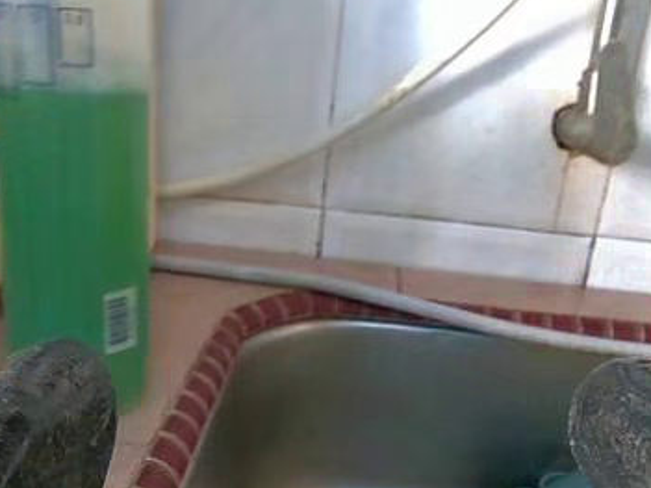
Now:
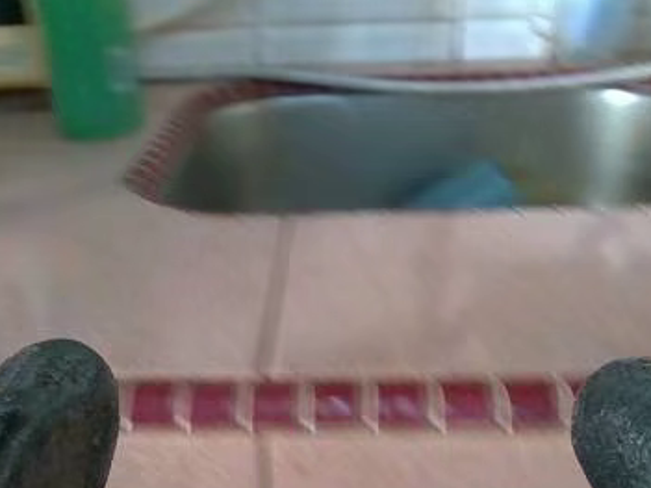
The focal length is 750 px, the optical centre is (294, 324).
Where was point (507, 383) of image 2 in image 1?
out of view
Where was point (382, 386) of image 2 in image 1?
out of view
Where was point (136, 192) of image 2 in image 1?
out of view
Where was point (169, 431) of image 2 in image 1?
out of view
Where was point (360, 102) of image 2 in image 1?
[459, 344]
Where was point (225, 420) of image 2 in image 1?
out of view
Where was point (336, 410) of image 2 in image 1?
out of view
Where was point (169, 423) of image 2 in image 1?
out of view
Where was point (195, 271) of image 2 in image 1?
out of view
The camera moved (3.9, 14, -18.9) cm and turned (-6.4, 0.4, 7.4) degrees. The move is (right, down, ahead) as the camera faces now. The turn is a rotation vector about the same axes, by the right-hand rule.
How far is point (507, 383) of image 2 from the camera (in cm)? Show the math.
Same point in image 1: out of view, so can't triangulate
Depth ≈ 23.6 cm
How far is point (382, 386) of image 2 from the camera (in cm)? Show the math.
Same point in image 1: out of view, so can't triangulate
Depth ≈ 23.7 cm
